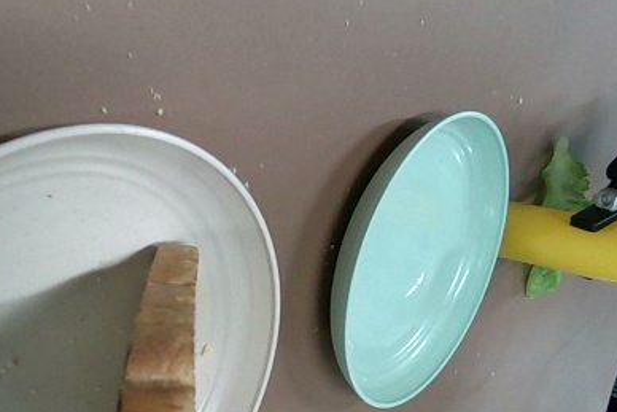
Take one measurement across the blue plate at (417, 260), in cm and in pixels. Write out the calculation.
True size ≈ 19.4 cm
Opposite edges: (368, 403), (465, 114)
Size in pixels = √((465 - 368)² + (403 - 114)²) = 305 px
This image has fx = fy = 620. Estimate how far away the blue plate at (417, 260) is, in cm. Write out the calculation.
Distance = focal length × true size / size in pixels = 620 × 19.4 / 305 = 39.4 cm
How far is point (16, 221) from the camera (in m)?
0.204
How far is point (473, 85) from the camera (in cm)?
42.2
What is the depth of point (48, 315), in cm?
22.5
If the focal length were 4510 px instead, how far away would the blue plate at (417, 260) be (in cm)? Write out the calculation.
Distance = focal length × true size / size in pixels = 4510 × 19.4 / 305 = 286.9 cm
